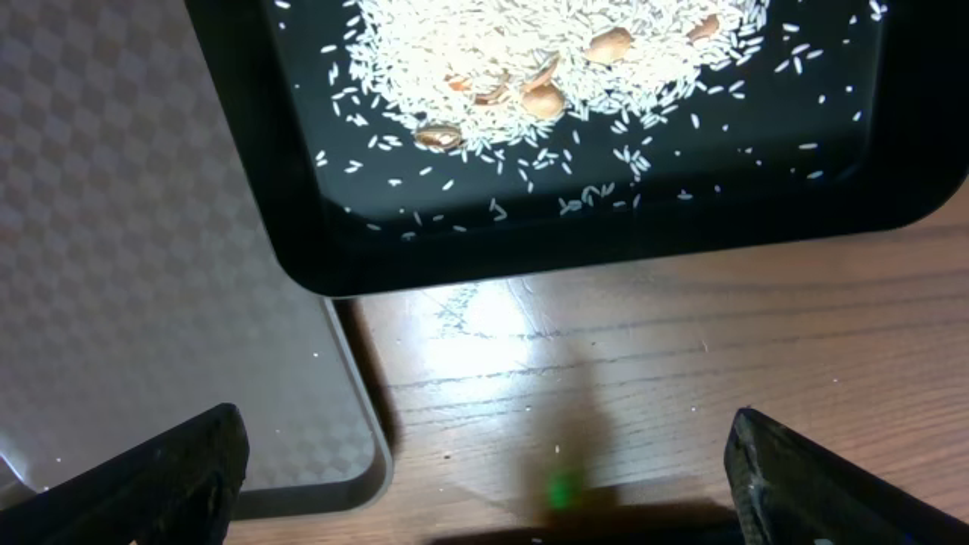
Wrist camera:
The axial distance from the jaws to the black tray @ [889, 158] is 13.3 cm.
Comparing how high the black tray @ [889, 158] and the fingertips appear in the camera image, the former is higher.
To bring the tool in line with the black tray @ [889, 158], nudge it right.
